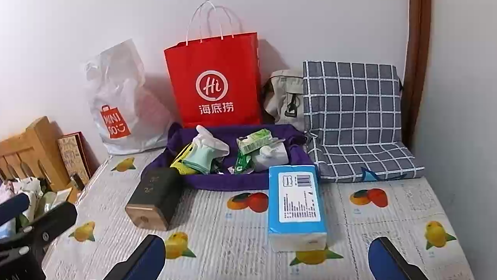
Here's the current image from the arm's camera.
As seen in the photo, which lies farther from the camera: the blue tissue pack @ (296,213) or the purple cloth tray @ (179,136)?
The more distant is the purple cloth tray.

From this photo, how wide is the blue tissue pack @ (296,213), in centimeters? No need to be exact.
Something like 9 centimeters.

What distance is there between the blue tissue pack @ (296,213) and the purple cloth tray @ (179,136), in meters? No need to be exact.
Estimated: 0.44 meters.

